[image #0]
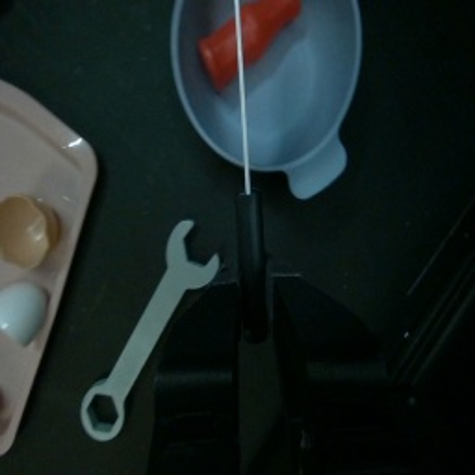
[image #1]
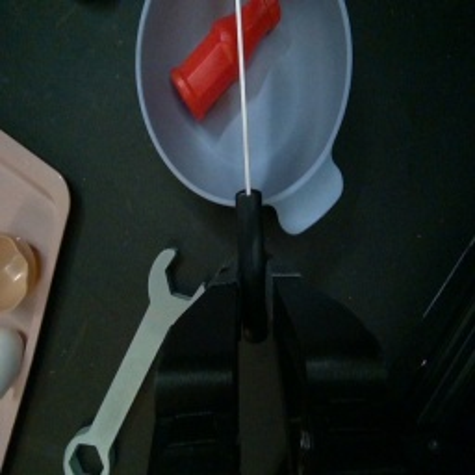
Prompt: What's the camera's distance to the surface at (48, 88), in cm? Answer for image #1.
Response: 19.2

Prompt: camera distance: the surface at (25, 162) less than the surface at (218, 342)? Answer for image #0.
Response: no

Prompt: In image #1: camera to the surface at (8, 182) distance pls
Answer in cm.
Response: 19.4

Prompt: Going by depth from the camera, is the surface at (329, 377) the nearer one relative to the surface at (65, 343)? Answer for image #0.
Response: yes

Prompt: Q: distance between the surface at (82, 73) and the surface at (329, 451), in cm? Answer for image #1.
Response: 21.2

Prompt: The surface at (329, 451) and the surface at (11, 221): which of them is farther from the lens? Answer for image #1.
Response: surface at (11, 221)

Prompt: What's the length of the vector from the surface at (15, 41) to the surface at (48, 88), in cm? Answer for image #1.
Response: 3.2

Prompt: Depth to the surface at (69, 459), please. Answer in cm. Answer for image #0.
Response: 22.7

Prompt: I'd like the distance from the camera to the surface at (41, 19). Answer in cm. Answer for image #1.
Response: 19.1

